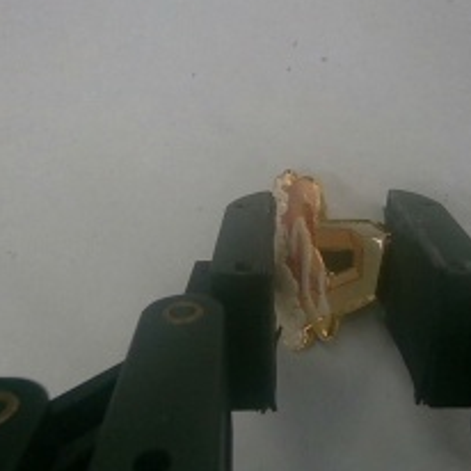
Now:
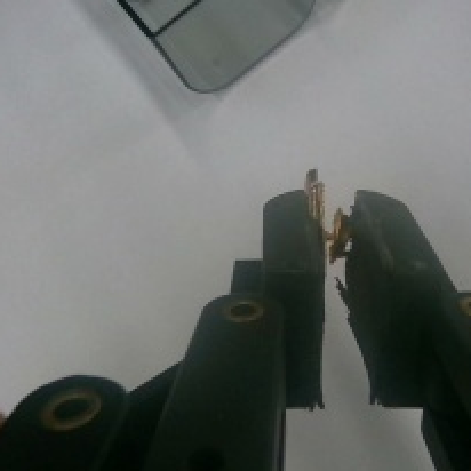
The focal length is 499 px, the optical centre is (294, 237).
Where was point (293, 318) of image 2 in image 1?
on the gripper
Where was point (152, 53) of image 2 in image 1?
out of view
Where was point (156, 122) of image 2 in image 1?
out of view
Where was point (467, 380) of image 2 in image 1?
on the gripper
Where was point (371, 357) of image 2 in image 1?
on the gripper
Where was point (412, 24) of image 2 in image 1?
out of view
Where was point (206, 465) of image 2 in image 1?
on the gripper
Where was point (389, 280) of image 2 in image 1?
on the gripper
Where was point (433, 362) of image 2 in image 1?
on the gripper
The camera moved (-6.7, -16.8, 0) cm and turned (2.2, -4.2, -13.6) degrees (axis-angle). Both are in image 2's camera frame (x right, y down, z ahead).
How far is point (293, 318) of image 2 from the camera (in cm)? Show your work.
Same point in image 1: it moves with the camera, so can't triangulate
Depth ≈ 7.9 cm
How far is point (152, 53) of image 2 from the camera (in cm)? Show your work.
Same point in image 1: out of view, so can't triangulate
Depth ≈ 20.5 cm
